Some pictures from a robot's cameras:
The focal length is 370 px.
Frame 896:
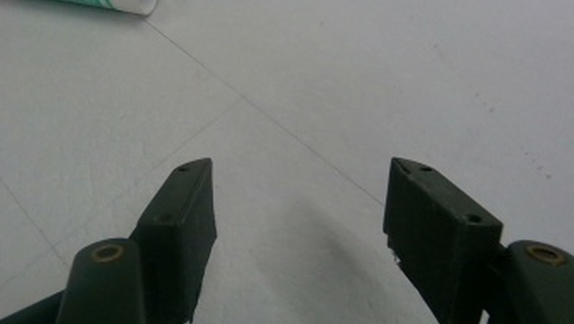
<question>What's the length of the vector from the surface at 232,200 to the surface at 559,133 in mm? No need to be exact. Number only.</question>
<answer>142</answer>
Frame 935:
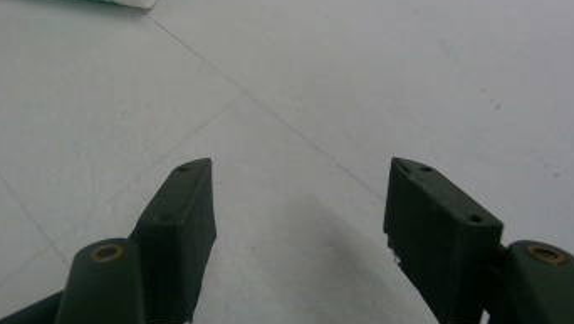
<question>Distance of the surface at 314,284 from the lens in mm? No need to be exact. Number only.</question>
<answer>120</answer>
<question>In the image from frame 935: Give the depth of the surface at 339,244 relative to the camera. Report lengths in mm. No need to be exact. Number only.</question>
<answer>128</answer>
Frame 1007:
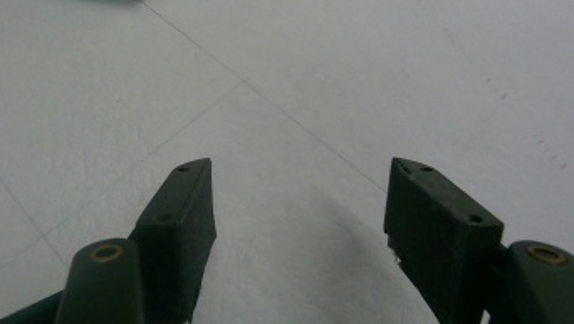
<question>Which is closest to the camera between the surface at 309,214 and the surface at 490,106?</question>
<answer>surface at 309,214</answer>
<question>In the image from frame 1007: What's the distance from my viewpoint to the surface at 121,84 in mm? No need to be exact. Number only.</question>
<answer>147</answer>
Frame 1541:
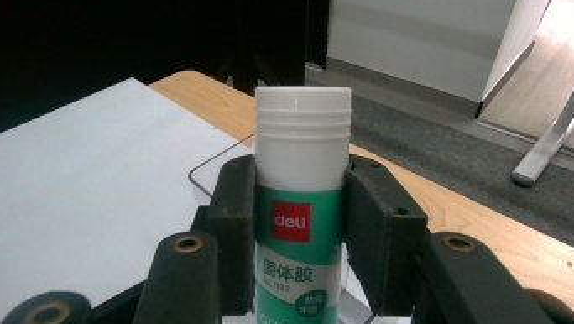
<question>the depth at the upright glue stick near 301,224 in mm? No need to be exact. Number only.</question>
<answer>91</answer>
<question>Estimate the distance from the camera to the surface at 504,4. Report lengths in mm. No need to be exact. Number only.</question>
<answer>1285</answer>
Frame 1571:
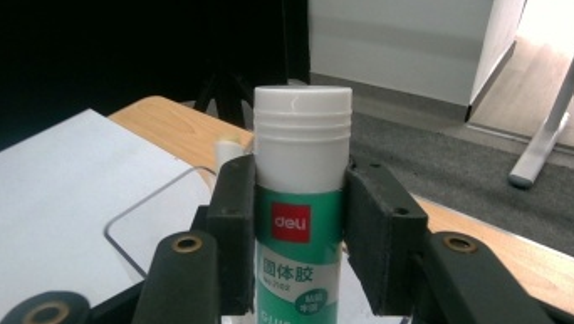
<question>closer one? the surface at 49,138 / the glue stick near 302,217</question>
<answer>glue stick near 302,217</answer>
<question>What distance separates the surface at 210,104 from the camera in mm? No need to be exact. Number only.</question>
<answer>1449</answer>
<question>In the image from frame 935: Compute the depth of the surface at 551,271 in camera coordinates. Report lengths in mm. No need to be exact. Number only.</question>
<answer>62</answer>
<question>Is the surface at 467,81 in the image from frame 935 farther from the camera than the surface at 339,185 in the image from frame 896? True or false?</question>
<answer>True</answer>
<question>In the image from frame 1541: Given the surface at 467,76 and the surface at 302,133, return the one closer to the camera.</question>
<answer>surface at 302,133</answer>
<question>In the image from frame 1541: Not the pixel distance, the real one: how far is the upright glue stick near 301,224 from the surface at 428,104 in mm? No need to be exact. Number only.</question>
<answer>1671</answer>
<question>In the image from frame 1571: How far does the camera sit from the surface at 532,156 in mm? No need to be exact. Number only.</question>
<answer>1260</answer>
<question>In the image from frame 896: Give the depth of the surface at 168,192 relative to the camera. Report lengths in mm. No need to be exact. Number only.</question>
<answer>81</answer>
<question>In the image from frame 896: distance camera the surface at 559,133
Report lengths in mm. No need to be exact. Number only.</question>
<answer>161</answer>
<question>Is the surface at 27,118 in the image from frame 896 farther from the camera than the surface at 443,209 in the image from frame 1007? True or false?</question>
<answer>True</answer>
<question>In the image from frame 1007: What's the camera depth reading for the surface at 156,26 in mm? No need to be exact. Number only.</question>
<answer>164</answer>
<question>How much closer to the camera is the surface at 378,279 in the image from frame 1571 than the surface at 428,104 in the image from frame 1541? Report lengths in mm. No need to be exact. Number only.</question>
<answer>1546</answer>
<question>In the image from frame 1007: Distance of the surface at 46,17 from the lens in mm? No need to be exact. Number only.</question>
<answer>162</answer>
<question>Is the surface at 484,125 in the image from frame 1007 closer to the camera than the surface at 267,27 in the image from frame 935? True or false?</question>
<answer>True</answer>
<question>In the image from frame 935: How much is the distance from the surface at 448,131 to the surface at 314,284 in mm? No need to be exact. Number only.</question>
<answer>85</answer>
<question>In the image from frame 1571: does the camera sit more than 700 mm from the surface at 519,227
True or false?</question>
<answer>True</answer>
